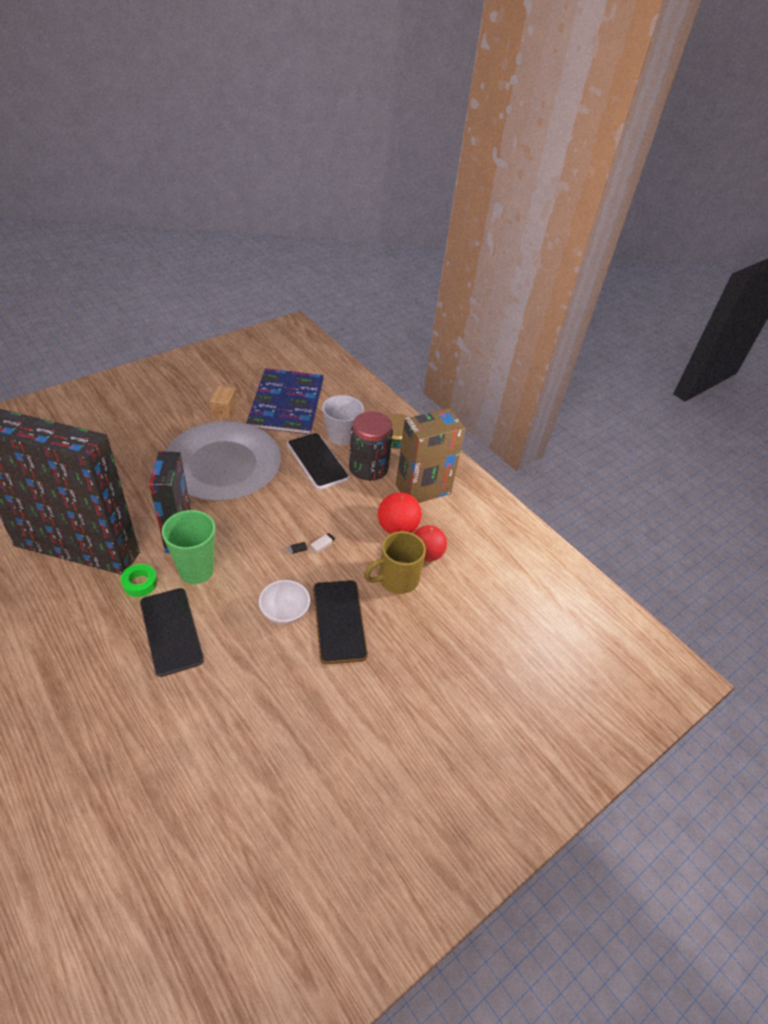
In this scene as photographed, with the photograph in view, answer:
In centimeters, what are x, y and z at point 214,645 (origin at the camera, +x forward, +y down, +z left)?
(109.7, 21.5, 27.3)

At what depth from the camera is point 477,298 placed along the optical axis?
89.50 inches

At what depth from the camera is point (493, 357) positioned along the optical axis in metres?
2.326

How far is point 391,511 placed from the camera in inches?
48.74

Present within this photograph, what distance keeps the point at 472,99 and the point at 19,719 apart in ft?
6.386

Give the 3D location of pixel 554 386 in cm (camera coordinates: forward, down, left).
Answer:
(224.6, -41.4, -56.3)

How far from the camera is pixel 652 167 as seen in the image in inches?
132.74

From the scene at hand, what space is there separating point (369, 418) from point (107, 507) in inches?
20.23

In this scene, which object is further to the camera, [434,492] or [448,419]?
[434,492]

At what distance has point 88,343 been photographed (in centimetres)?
278.4

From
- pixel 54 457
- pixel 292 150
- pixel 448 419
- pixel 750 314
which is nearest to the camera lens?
pixel 54 457

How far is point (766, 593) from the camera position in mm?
2180

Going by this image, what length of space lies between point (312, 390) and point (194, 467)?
1.133ft

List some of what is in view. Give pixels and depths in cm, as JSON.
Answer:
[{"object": "plug", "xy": [322, 543], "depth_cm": 124.5}]

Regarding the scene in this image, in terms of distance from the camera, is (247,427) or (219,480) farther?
(247,427)

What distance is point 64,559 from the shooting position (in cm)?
118.5

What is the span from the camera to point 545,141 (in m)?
1.825

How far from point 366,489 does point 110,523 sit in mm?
495
